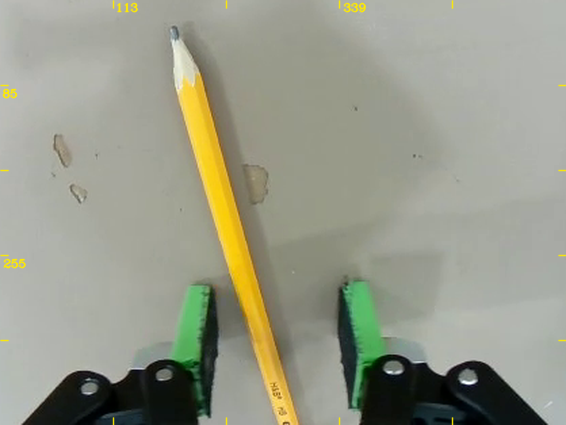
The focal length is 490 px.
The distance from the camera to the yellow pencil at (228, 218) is 13.9 centimeters.
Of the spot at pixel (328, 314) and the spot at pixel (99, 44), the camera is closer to the spot at pixel (99, 44).
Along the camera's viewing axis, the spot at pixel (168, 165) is 13.7 centimeters out.
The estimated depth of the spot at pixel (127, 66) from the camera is 12.4 centimeters.
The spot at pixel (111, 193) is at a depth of 14.0 centimeters.
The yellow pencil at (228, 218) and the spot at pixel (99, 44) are 6.1 centimeters apart.
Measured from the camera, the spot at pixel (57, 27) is 11.9 centimeters away.
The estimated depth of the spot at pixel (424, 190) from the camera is 14.3 centimeters.
